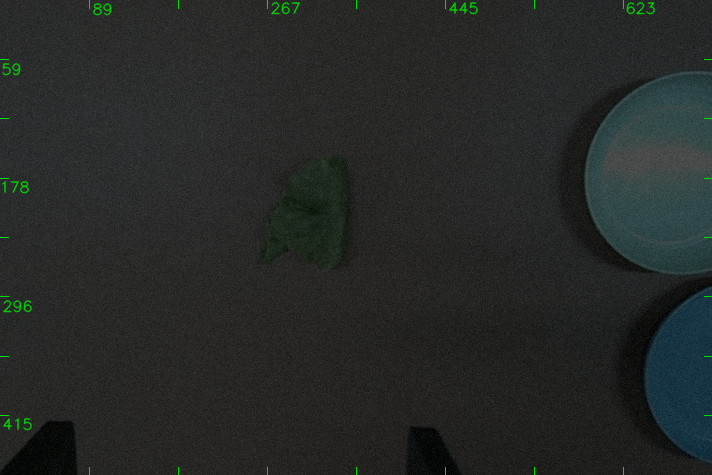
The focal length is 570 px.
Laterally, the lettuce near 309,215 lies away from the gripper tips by 1.6 inches to the right.
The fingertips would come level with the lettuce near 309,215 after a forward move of 16.3 inches.
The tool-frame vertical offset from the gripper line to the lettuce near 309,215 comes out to 2.0 inches up.
